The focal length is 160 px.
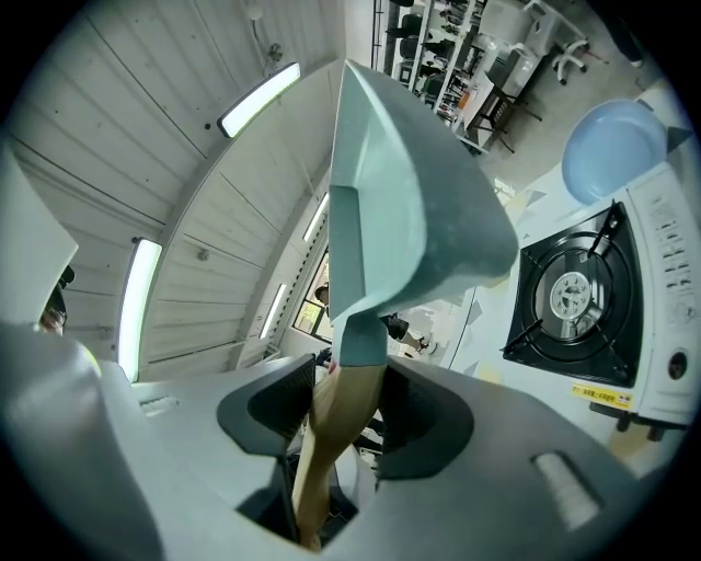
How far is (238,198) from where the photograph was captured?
5.674ft

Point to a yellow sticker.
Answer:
(601,393)

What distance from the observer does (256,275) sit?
2.806 m

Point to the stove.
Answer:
(570,297)

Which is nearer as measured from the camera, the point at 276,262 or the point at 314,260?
the point at 276,262

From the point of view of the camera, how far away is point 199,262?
1.543 m

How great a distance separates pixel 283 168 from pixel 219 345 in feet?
10.175

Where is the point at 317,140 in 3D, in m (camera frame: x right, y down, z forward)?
(-0.622, -2.699, 2.663)

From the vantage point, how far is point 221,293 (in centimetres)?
206.8

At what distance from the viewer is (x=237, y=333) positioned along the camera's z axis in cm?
274.8

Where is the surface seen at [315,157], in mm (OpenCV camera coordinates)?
(-676, -2499, 2928)

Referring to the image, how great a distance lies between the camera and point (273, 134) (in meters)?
1.684

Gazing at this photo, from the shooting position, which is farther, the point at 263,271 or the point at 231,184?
the point at 263,271

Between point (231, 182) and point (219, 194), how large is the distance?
20.7 centimetres

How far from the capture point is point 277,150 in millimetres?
1933

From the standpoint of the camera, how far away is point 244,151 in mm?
1457

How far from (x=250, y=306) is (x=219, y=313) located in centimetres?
71.9

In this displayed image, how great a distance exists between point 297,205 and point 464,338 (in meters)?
3.444

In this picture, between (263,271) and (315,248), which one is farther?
(315,248)
